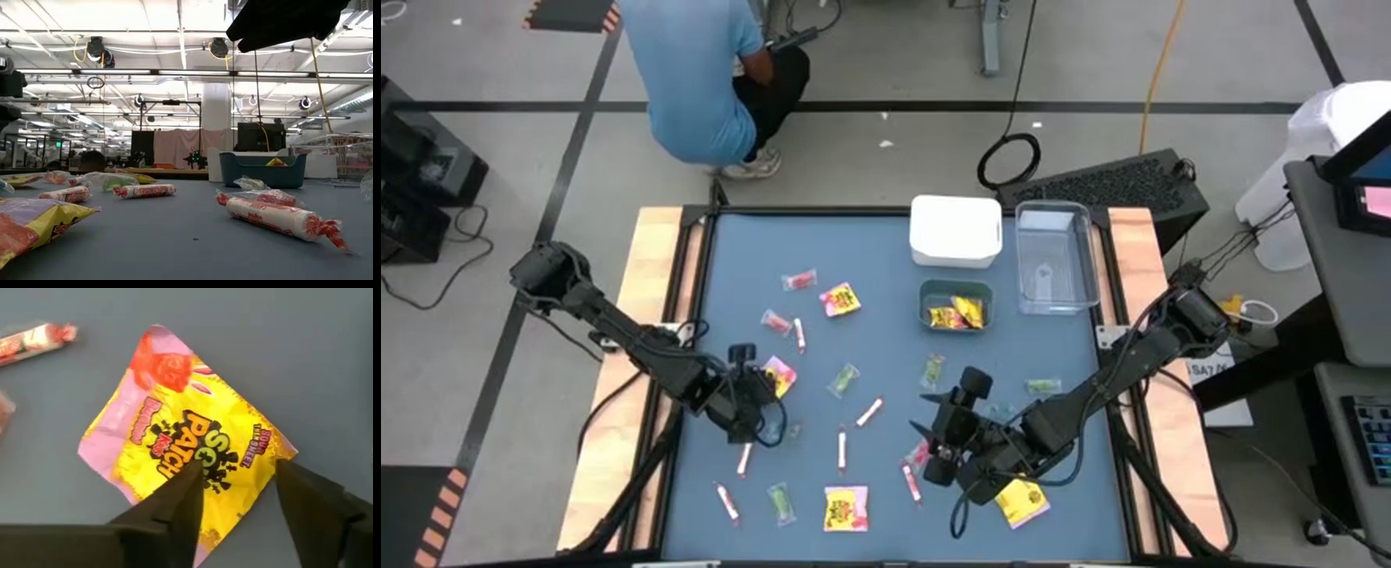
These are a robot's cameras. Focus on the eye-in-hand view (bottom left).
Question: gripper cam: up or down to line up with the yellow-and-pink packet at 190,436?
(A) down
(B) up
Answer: (B)

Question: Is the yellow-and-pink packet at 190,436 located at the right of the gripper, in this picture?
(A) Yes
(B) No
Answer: (B)

